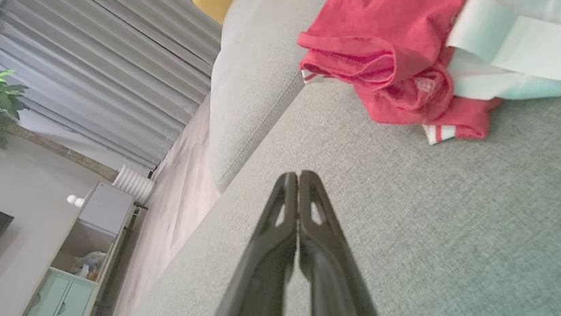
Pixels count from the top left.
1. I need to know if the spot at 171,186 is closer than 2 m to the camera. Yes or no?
no
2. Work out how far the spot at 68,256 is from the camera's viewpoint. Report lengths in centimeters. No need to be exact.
263 cm
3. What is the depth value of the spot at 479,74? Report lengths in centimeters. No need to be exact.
16 cm
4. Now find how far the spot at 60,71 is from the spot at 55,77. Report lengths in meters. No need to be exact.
0.10 m
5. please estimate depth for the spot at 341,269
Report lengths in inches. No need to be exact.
3 in
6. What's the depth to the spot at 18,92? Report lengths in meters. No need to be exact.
2.89 m
